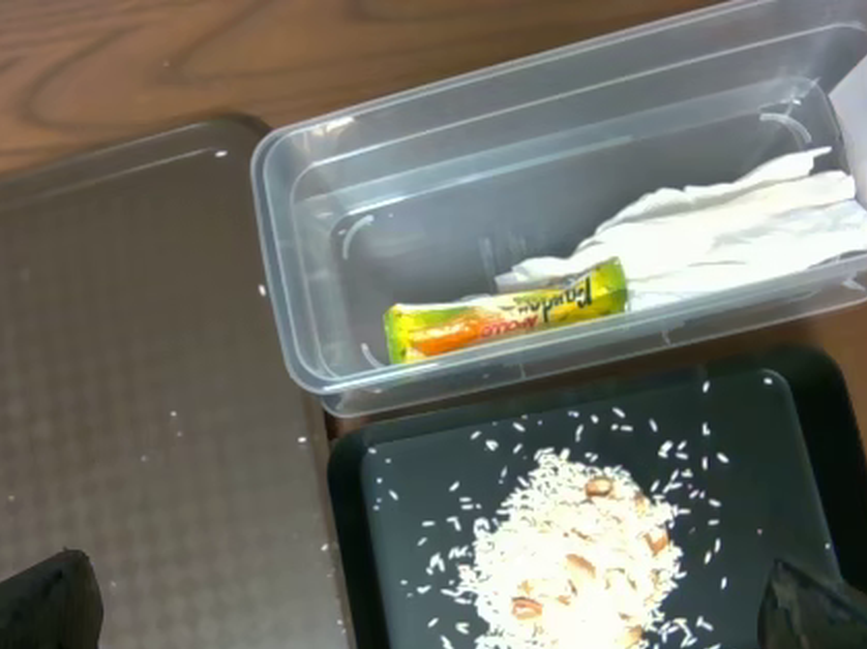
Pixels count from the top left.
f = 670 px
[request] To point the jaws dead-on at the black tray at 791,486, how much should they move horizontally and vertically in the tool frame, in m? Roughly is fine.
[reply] right 0.20 and down 0.14
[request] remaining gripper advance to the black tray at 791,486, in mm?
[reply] 232
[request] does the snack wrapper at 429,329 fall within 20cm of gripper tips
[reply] no
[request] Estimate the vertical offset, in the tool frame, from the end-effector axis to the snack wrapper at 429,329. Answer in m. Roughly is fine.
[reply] down 0.06
